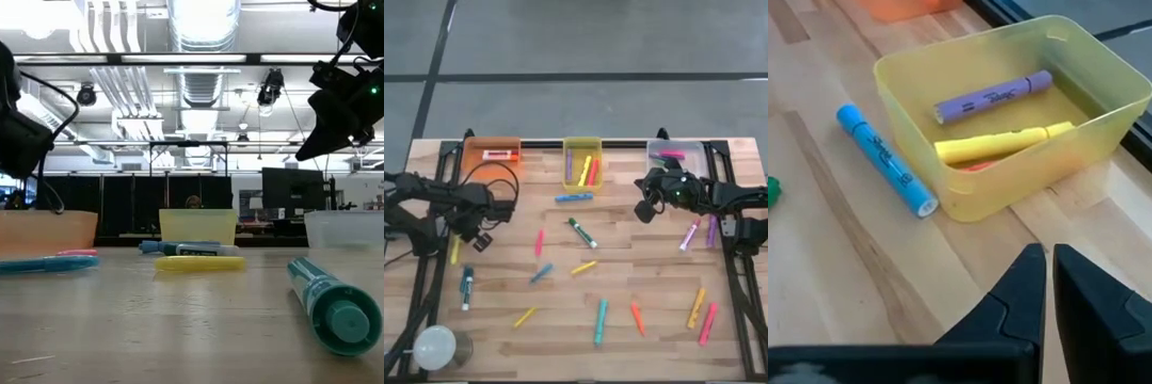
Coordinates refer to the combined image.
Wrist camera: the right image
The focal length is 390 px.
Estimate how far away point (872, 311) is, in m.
0.231
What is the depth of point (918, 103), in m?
0.320
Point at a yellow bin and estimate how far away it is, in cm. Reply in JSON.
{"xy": [1011, 106], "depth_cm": 36.2}
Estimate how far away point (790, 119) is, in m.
0.314
